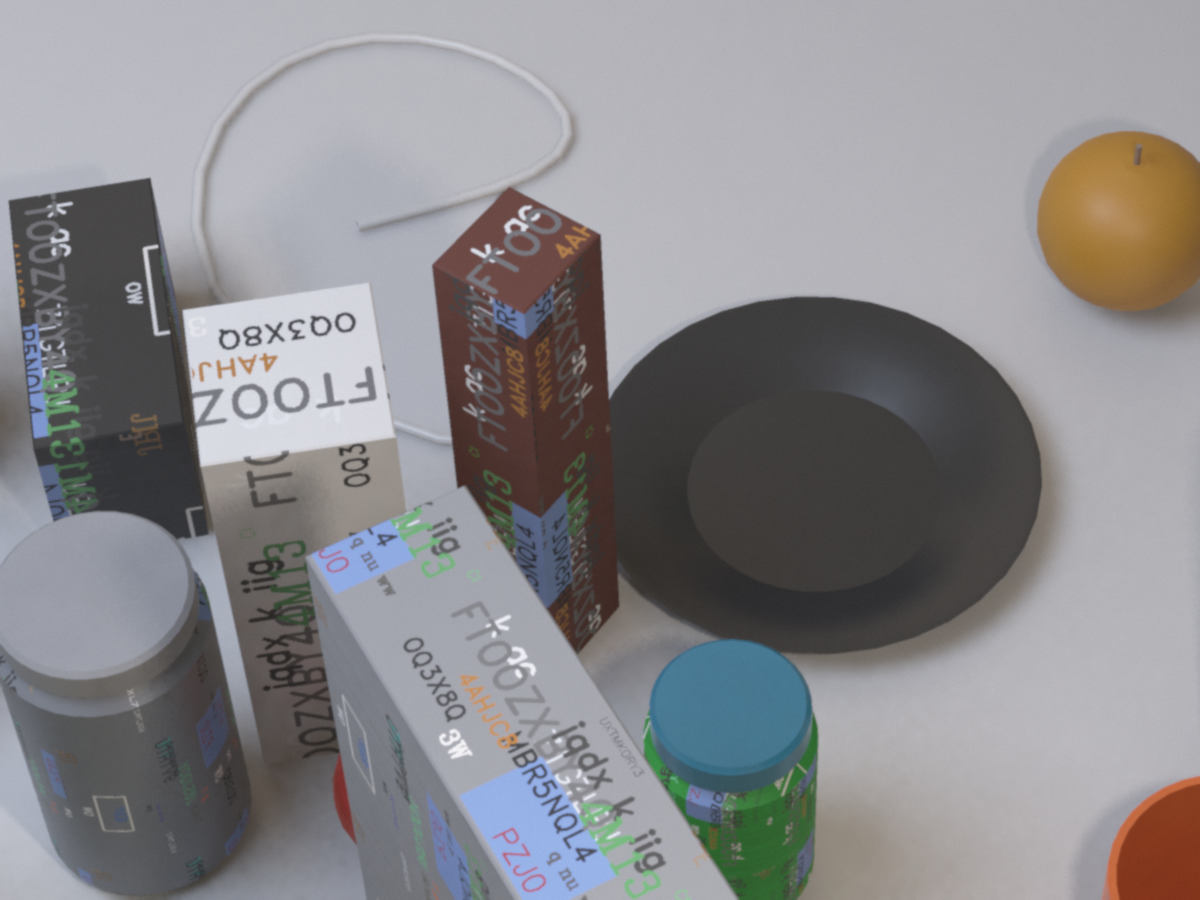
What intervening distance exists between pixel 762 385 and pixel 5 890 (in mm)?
366

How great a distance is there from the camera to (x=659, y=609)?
1.258 m

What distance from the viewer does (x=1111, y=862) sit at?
1.084 m

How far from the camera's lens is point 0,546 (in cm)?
128.8

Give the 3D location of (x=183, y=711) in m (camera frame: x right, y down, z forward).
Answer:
(-0.143, 0.090, 1.108)

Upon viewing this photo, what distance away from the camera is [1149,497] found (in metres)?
1.284

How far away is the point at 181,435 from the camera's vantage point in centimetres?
123.6

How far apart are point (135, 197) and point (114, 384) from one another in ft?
0.321

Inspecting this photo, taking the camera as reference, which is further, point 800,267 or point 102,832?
point 800,267

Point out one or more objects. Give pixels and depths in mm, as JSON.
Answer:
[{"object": "plate", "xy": [819, 474], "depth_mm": 1291}, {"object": "box", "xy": [105, 357], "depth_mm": 1252}]

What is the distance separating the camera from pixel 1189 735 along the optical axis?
1.214 metres

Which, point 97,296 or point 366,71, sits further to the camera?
point 366,71

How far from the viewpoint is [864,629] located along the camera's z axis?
4.039ft

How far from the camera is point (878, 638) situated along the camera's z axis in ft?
4.021

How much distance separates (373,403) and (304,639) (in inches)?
4.54

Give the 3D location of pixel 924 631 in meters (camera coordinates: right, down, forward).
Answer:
(0.124, 0.069, 1.226)

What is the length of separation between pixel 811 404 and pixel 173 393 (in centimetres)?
26.1

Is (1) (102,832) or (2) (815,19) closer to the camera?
(1) (102,832)
